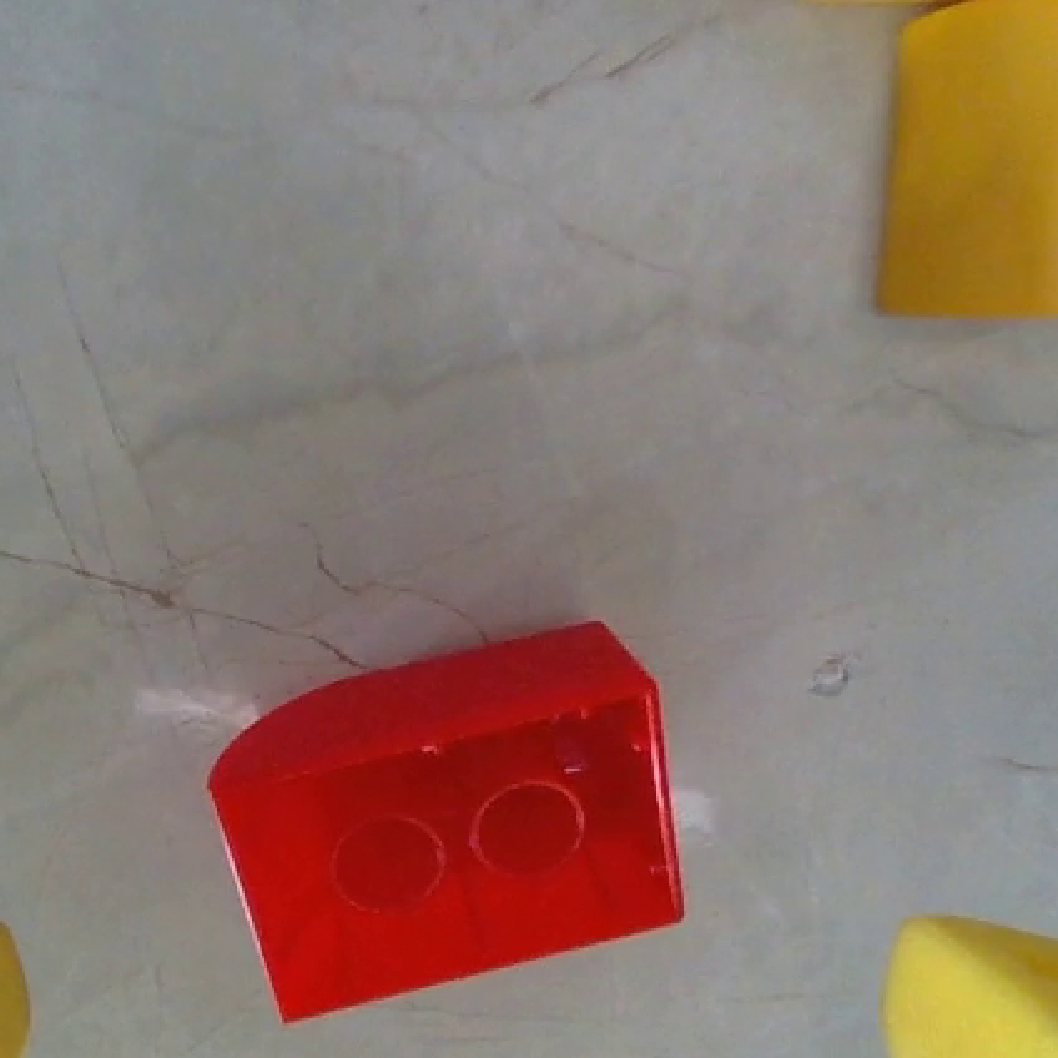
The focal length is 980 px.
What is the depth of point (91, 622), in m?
0.115
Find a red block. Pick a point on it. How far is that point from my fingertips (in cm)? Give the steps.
Where the fingertips would meet: at (453, 972), depth: about 9.3 cm
Red block: at (450, 817), depth: about 10.5 cm
Ahead = object depth - fingertip depth = 10.5 - 9.3 = 1.2 cm
Right of the fingertips: about 0.0 cm
Down from the fingertips: about -1.2 cm
Straight-line distance = sqrt(ahead^2 + right^2 + down^2) = sqrt(1.2^2 + 0.0^2 + (-1.2)^2) = 1.7 cm
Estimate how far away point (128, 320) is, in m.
0.105
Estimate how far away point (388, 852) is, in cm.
10.5
